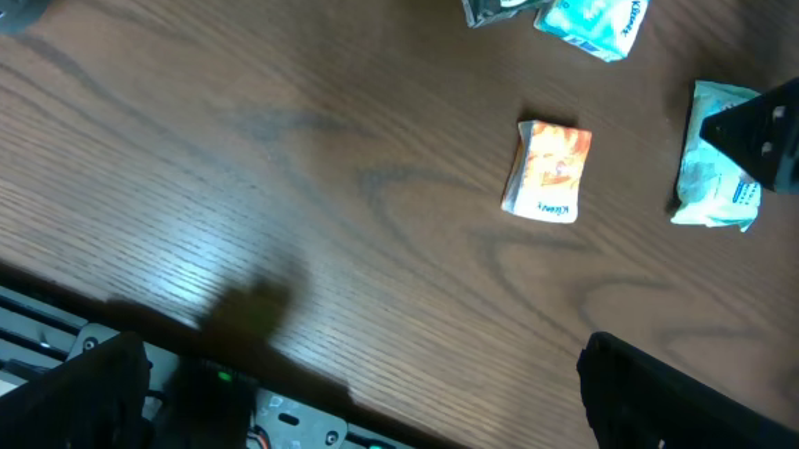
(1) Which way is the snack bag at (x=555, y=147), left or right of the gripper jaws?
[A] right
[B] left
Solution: [A]
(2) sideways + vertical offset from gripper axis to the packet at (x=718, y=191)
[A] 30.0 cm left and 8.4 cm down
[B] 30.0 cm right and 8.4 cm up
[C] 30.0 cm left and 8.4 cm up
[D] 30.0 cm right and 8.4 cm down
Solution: [D]
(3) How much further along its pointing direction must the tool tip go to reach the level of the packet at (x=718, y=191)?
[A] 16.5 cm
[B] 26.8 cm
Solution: [B]
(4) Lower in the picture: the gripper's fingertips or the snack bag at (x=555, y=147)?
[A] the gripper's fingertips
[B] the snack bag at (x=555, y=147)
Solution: [A]
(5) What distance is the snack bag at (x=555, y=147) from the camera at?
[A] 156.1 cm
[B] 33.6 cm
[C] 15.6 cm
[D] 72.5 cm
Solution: [B]
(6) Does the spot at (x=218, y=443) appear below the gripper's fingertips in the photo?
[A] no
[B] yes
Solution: [B]
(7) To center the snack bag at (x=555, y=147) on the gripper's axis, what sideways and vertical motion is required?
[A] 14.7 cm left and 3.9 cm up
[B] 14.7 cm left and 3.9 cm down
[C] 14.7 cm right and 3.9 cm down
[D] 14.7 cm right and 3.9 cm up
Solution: [C]
